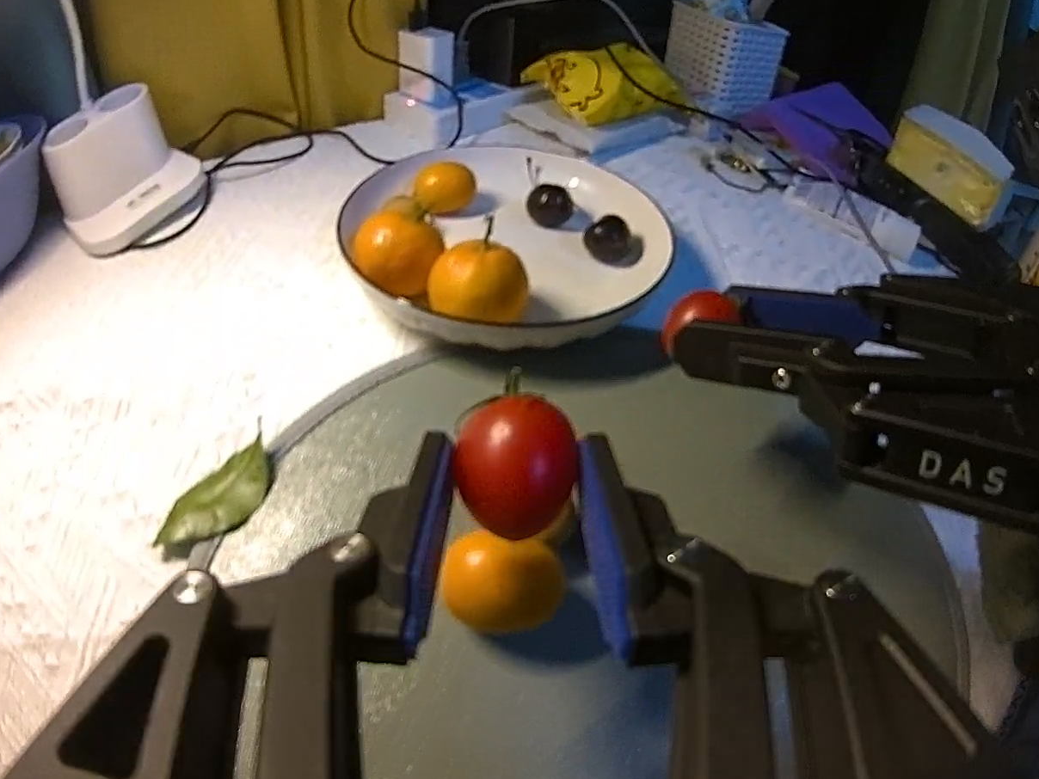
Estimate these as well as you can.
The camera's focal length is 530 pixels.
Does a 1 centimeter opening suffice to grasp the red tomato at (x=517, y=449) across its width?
nope

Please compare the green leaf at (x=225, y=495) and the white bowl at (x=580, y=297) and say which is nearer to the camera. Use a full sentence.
From the camera's viewpoint, the closer of the green leaf at (x=225, y=495) and the white bowl at (x=580, y=297) is the green leaf.

